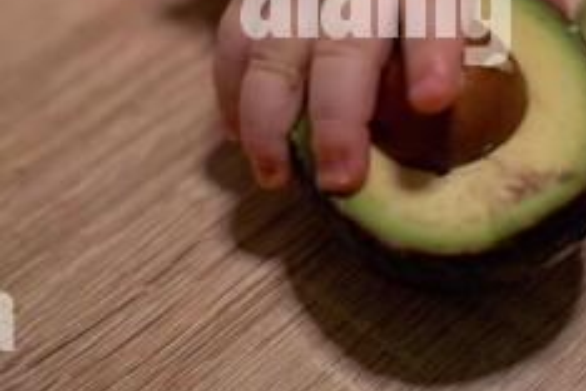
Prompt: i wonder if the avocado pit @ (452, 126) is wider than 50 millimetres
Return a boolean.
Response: false

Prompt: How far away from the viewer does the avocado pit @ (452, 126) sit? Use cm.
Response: 36.8

